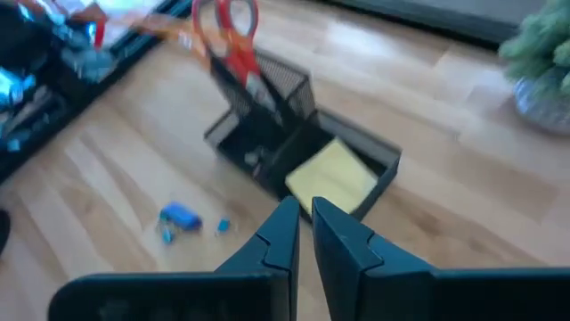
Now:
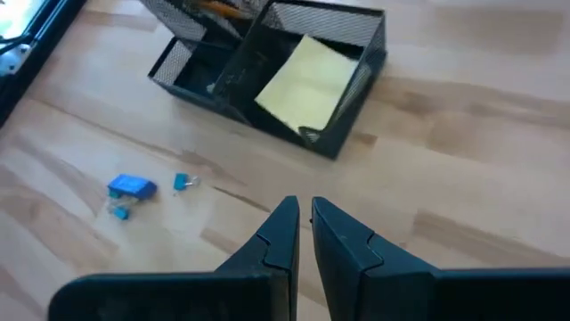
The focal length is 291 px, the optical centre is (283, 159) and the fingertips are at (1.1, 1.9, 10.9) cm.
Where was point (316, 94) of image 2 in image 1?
[338, 190]
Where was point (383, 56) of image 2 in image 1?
[394, 174]
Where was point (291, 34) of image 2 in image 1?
[325, 132]
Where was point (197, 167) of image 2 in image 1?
[239, 217]
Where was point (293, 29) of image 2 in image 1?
[328, 130]
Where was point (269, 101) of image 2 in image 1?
[297, 185]
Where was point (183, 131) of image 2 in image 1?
[227, 183]
